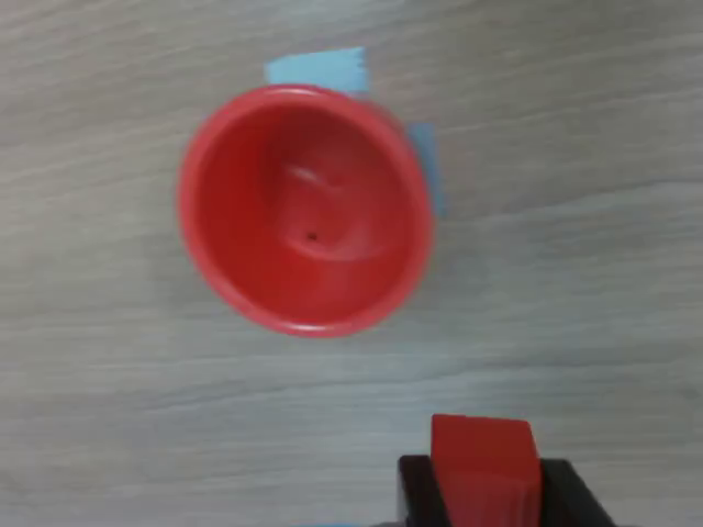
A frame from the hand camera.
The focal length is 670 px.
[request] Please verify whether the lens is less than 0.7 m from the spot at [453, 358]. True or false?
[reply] true
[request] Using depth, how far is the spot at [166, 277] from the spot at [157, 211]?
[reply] 0.035 m
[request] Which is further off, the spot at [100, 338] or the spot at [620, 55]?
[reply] the spot at [100, 338]
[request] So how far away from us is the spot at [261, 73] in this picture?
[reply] 0.303 m
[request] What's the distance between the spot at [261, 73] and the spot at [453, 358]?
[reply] 0.165 m
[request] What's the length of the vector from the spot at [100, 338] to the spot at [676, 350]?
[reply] 0.292 m
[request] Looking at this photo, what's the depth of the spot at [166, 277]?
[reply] 0.348 m
